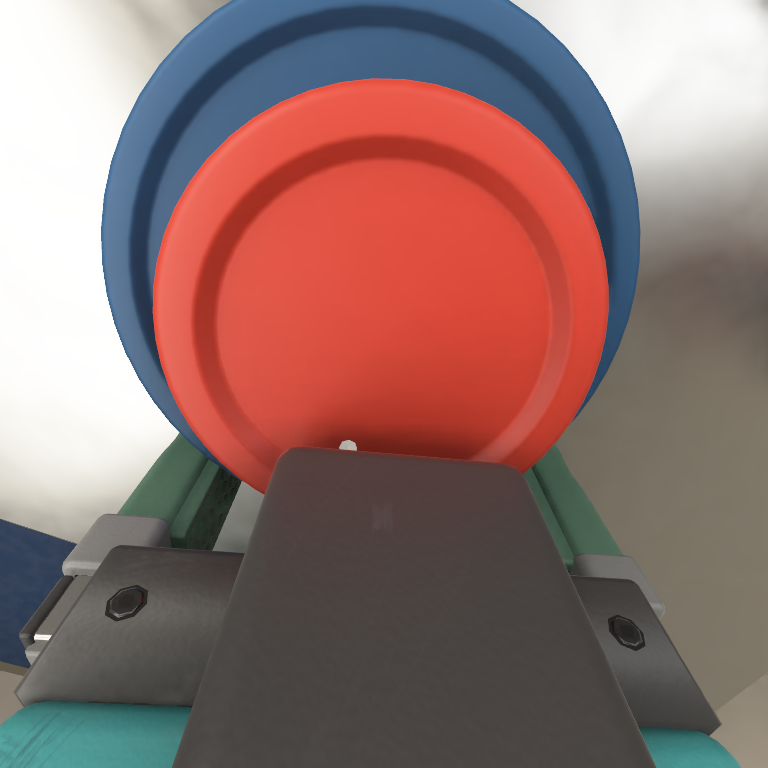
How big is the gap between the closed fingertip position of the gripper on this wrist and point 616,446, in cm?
15.6

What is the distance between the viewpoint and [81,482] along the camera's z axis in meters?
0.223

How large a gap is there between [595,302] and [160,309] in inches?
2.03

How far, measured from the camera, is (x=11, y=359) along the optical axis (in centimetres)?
19.5

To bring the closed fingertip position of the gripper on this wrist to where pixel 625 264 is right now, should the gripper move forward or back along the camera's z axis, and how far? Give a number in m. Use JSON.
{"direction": "back", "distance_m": 0.096}

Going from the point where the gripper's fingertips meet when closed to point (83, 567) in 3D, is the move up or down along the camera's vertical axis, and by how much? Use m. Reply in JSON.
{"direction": "down", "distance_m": 0.039}

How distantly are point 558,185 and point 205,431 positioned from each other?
0.051m

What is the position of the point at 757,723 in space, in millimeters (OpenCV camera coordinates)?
(719, 653, 785)

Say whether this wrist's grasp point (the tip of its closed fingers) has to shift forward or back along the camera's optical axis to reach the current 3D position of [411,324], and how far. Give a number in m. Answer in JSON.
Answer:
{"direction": "back", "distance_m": 0.117}

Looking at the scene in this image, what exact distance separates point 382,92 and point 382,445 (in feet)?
0.136

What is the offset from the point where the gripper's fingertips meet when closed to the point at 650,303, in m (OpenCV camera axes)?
(0.133, -0.029, 0.031)

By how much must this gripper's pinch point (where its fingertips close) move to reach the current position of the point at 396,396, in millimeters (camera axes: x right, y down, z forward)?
(5, 12, -113)

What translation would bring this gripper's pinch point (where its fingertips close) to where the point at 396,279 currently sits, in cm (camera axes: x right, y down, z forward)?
(0.4, -0.2, -11.9)

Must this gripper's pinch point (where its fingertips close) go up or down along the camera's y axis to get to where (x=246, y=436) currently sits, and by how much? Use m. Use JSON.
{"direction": "down", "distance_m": 0.017}

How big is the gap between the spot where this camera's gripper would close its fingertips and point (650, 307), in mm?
140

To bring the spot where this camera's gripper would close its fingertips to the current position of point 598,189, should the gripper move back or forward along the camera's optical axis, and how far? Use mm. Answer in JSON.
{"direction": "back", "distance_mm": 101}

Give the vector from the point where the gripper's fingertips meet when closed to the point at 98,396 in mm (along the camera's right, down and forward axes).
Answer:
(-140, 17, 36)

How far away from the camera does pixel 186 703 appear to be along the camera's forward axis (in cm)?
4.4

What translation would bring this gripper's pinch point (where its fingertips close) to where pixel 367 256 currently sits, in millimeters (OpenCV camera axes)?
(1, -5, -121)

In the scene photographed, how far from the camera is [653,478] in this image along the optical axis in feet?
0.793
